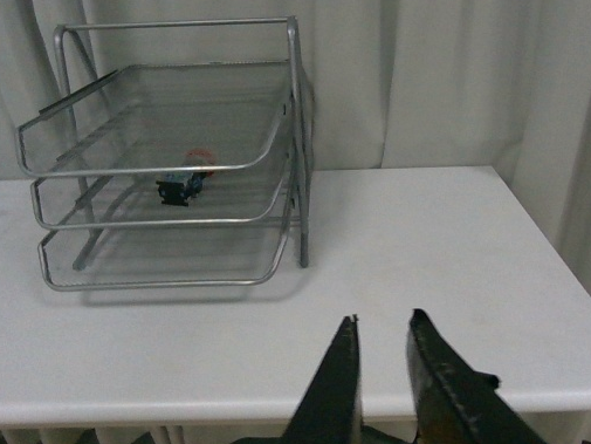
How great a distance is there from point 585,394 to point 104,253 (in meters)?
0.548

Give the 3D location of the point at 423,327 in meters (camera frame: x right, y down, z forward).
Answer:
(0.026, 0.021, 0.093)

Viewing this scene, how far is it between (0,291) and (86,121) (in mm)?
235

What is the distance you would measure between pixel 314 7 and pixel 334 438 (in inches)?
26.38

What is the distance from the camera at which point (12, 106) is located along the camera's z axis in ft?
2.405

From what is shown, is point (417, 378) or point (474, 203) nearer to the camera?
point (417, 378)

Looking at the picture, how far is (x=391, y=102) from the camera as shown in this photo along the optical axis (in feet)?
2.313

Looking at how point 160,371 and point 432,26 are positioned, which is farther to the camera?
point 432,26

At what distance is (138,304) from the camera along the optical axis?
0.522m

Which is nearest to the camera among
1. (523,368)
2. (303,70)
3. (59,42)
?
(523,368)

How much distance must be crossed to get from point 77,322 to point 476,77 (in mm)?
619

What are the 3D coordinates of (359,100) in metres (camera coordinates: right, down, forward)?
(0.100, -0.187, 0.710)

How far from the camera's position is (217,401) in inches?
16.06

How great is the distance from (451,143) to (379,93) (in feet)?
0.484

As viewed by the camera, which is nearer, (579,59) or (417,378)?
(417,378)

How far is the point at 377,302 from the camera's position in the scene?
499 millimetres

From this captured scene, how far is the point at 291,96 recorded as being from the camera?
0.543 metres

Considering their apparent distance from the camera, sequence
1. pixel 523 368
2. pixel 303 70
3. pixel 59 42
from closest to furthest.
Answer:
pixel 523 368 → pixel 59 42 → pixel 303 70

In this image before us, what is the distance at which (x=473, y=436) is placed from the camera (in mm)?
63

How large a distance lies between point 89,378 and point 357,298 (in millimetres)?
273

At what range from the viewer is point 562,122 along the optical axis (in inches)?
25.05

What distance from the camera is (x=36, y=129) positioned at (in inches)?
19.81

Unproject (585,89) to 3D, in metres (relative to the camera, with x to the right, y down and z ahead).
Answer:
(0.395, -0.180, 0.605)
